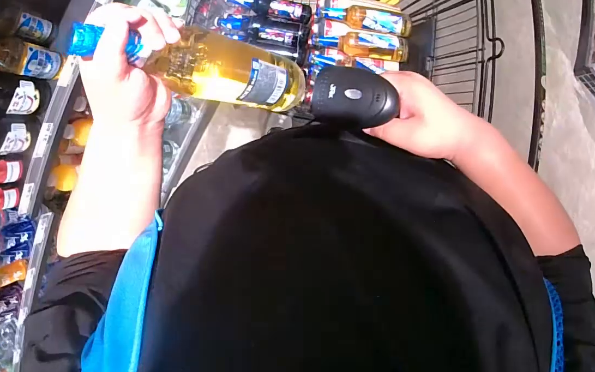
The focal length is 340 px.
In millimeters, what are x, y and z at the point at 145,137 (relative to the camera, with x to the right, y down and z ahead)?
(-144, -47, 295)

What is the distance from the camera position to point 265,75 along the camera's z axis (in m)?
0.35

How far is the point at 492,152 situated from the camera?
1.032ft

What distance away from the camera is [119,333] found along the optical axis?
0.614 ft

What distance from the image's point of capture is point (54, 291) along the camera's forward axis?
0.23 meters

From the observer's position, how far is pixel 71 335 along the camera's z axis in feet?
0.61

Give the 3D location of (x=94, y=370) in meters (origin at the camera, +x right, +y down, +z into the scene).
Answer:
(-0.124, 0.123, 0.163)

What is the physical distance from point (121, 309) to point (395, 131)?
0.30 metres

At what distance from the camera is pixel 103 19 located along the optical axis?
206mm

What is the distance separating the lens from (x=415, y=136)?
32.4cm

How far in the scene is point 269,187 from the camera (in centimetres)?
29.3

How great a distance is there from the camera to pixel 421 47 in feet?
2.66

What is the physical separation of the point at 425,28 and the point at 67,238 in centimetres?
91.6

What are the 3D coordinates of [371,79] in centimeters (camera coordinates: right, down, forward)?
(7.8, -10.4, 31.9)
